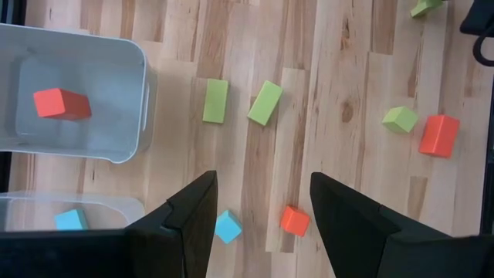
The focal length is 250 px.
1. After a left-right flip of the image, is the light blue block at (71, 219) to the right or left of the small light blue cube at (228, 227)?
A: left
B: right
B: right
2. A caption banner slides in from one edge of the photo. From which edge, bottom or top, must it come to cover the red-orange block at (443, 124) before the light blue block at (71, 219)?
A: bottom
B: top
B: top
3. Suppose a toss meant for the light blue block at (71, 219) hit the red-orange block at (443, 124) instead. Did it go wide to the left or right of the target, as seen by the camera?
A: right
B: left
A: right
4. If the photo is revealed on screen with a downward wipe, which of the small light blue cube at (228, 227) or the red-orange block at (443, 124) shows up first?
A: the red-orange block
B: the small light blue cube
A: the red-orange block
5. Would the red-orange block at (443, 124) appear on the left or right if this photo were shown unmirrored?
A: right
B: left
A: right
